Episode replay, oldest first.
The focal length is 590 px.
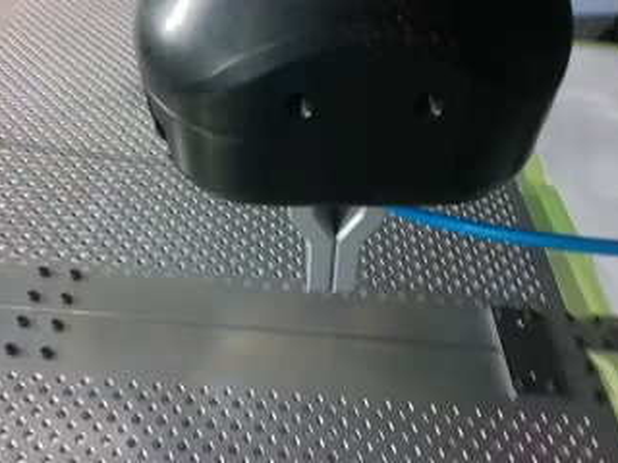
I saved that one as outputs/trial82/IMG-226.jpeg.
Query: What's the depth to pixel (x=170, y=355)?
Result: 51.7 centimetres
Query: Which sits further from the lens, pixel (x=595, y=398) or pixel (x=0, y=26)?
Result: pixel (x=0, y=26)
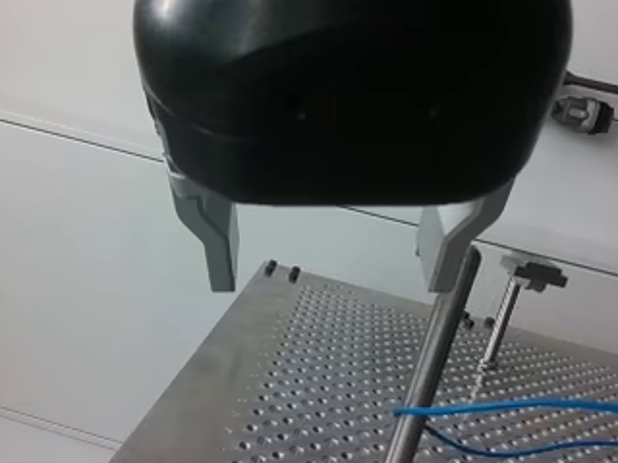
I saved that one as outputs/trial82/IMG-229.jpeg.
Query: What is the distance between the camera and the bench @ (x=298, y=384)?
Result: 42.9 centimetres
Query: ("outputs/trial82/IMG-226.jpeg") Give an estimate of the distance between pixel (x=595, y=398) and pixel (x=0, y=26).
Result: 92.7 centimetres
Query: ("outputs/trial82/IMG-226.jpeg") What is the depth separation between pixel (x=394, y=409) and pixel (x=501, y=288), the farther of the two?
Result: 12.2 centimetres
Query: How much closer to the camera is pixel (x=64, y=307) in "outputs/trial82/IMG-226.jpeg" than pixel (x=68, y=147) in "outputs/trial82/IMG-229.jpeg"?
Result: 66.0 centimetres
